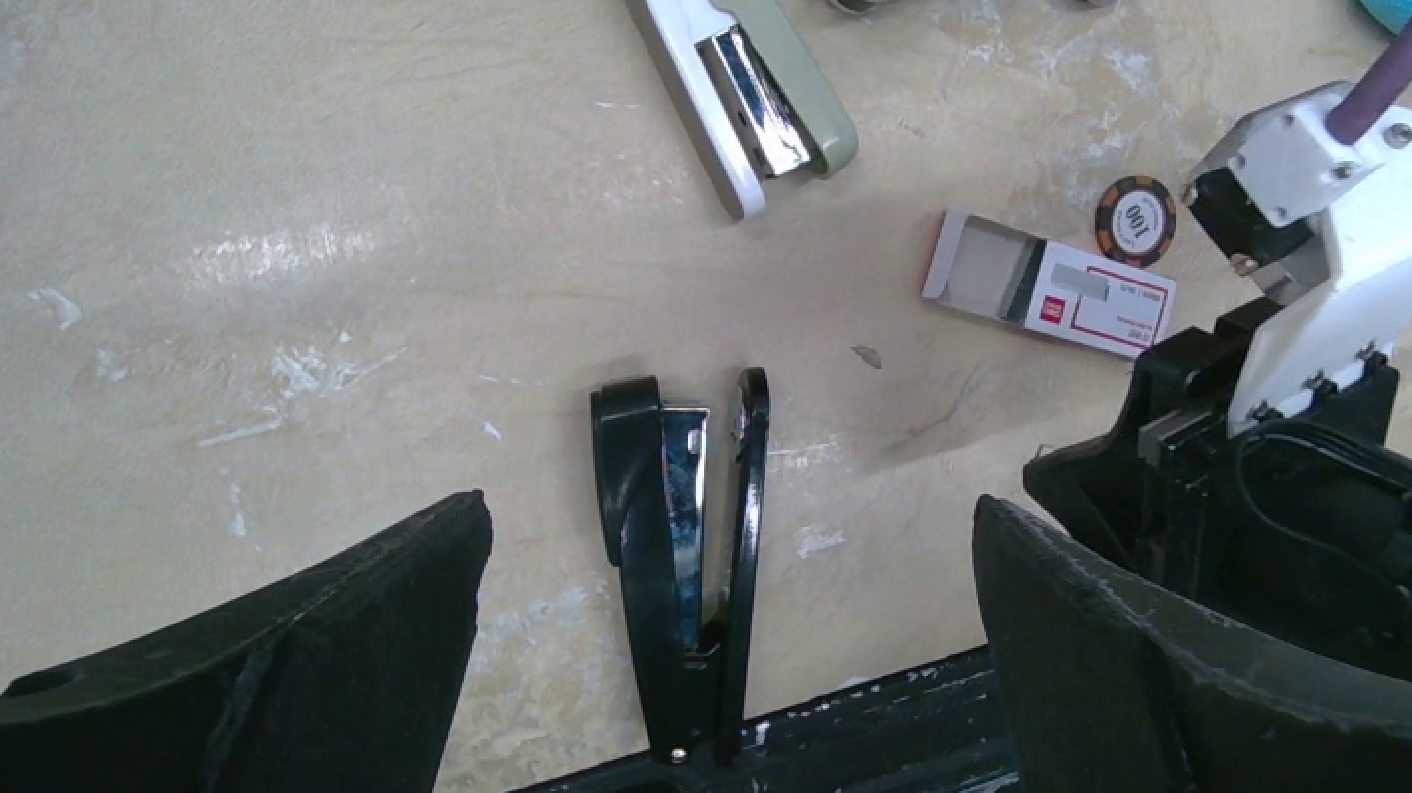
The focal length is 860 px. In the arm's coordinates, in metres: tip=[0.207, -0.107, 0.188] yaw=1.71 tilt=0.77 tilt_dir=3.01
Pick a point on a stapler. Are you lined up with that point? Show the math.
Stapler: at (766, 119)
Where the gripper would land, going straight down: (635, 389)
Offset right in the picture: about 0.046 m
Offset up in the picture: about 0.095 m
Picture right, in the arm's axes = (cos(yaw), sin(yaw)) = (cos(1.71), sin(1.71)) = (-0.139, 0.990)
Picture up, in the arm's axes = (-sin(yaw), cos(yaw)) = (-0.990, -0.139)
Move = offset right * picture right + offset up * picture up = 0.046 * (-0.139, 0.990) + 0.095 * (-0.990, -0.139) = (-0.100, 0.032) m
Target = tip + move = (0.207, -0.107) + (-0.100, 0.032) = (0.107, -0.075) m
Distance to move = sqrt((-0.100)^2 + 0.032^2) = 0.105 m
Lined up (within 0.02 m)? 0.105 >= 0.02, so no
